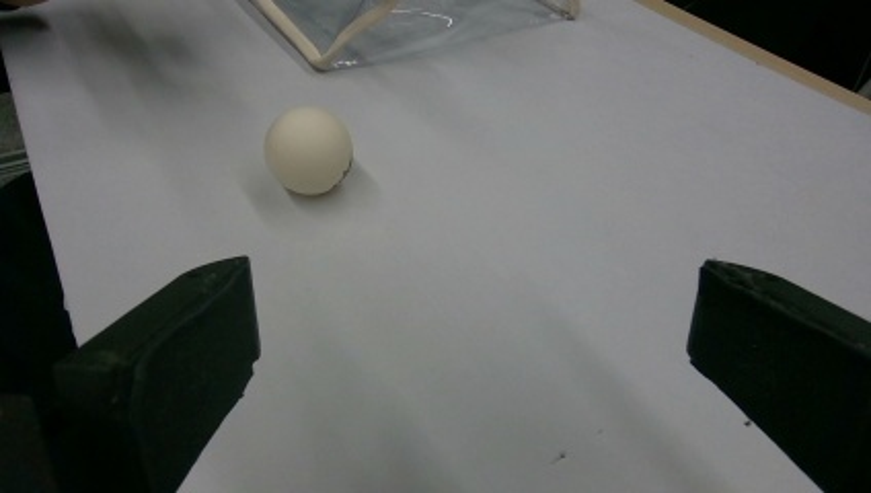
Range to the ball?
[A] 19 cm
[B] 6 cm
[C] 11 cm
[A]
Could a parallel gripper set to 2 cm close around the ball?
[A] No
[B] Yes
[A]
